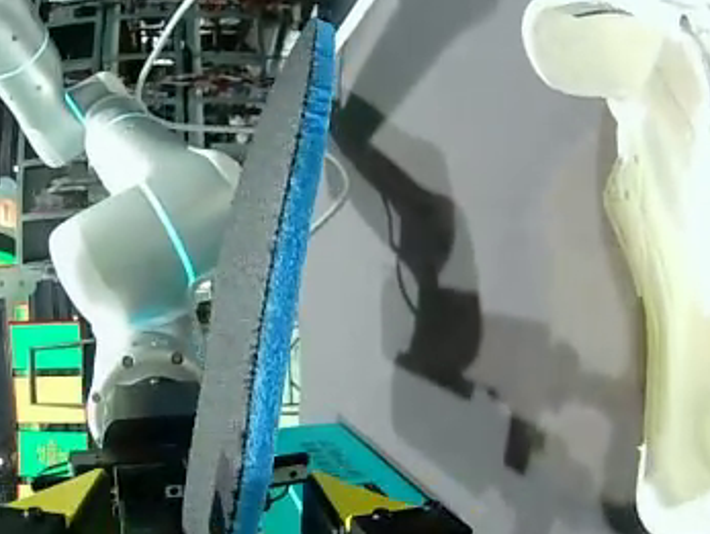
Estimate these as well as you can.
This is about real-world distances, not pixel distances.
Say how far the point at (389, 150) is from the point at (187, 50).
2.285 m
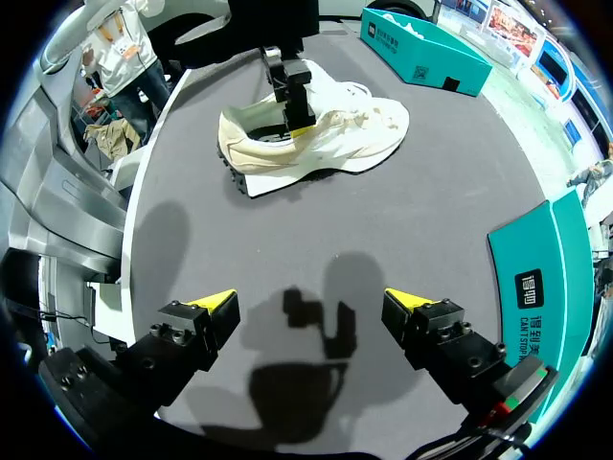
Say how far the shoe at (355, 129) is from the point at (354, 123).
0.011 m
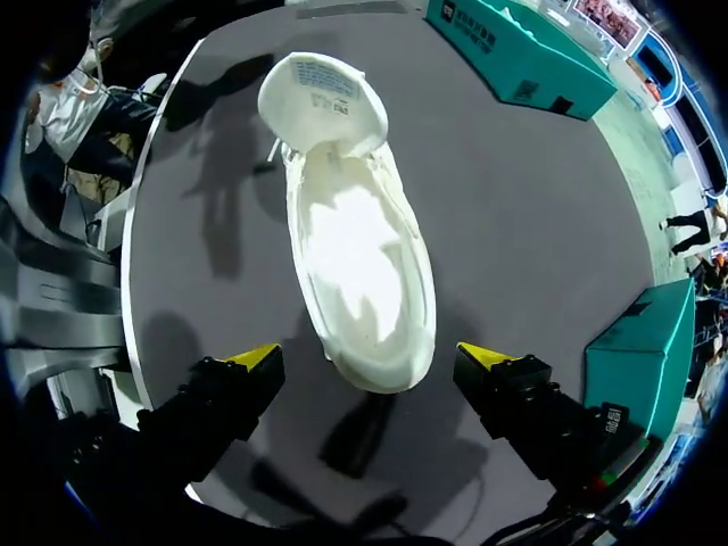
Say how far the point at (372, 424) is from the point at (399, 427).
0.028 m
